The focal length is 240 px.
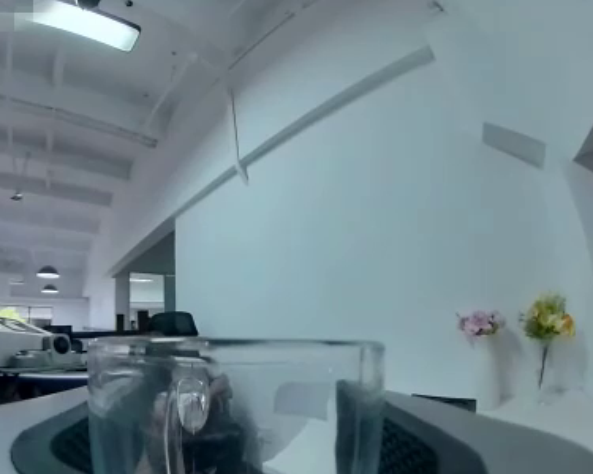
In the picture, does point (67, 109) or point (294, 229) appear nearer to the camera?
point (294, 229)

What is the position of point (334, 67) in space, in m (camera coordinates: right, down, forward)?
(0.238, -0.919, 1.196)

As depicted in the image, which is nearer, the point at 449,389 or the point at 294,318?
the point at 449,389

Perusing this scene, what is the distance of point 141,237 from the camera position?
248.8cm

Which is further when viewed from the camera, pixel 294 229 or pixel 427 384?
pixel 294 229

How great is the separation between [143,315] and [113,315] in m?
1.73

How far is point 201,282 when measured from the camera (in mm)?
1685

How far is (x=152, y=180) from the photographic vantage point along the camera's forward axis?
2539 millimetres

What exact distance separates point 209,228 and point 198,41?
5.181 feet

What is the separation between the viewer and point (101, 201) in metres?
3.70

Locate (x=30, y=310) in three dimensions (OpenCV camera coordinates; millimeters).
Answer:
(-6309, 1671, 3376)

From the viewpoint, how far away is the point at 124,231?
306.7 centimetres

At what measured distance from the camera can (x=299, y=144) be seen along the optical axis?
1338 millimetres

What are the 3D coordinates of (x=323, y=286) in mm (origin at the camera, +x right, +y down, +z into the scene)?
(128, 228, 1104)

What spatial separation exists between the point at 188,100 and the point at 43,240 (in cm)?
494.2

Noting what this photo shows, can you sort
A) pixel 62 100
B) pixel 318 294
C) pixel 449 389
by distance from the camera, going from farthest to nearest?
pixel 62 100, pixel 318 294, pixel 449 389

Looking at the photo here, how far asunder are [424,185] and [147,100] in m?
2.81

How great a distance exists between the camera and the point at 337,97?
1.17 m

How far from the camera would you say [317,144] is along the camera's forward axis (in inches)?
49.91

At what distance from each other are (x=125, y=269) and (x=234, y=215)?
3.39 m

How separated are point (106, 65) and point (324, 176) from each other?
2373mm

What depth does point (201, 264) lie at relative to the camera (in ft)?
5.64

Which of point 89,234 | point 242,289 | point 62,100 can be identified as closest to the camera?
point 242,289
